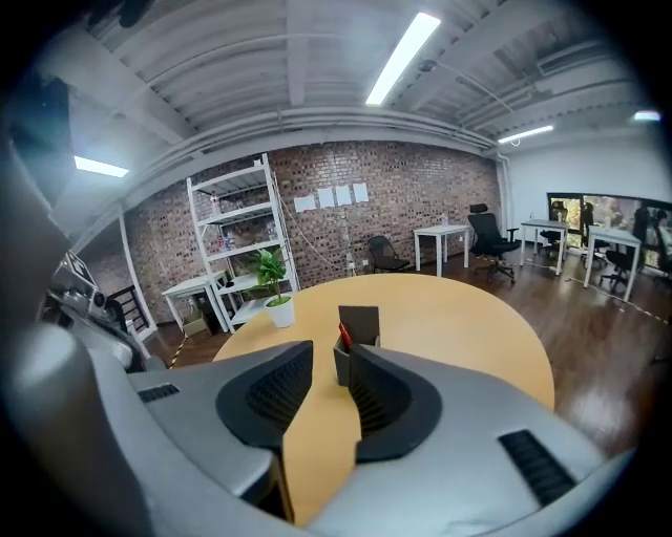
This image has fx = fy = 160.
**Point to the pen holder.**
(359, 338)

